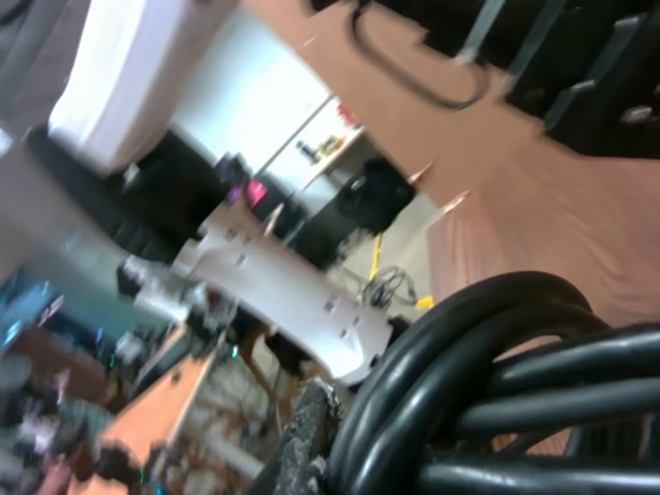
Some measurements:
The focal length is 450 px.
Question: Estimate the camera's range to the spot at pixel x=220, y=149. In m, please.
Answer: 4.088 m.

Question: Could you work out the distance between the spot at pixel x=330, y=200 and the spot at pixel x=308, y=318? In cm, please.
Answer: 364.2 cm.

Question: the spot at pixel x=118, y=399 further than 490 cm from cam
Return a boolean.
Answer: False

